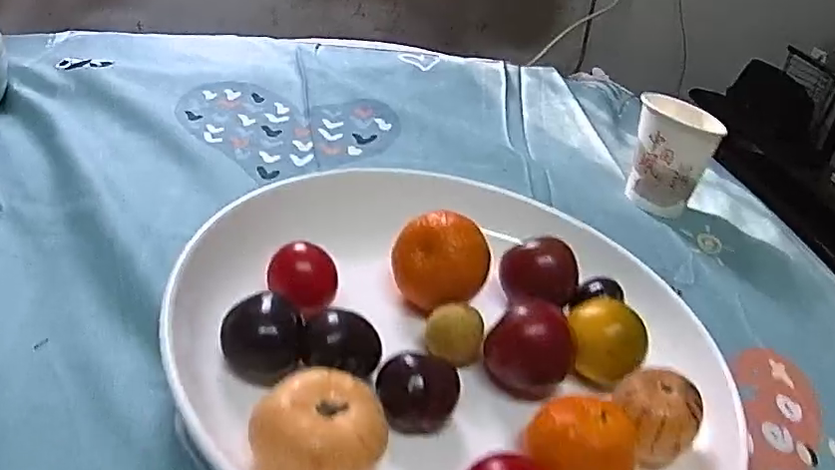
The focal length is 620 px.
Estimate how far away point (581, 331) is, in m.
0.258
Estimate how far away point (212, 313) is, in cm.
24.9
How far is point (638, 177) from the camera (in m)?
0.437
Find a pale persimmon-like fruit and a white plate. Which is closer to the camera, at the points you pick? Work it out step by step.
Pale persimmon-like fruit: at (318, 436), depth ~ 18.8 cm
White plate: at (206, 301), depth ~ 24.7 cm
Comparison: 18.8 < 24.7
Closer to the camera: pale persimmon-like fruit
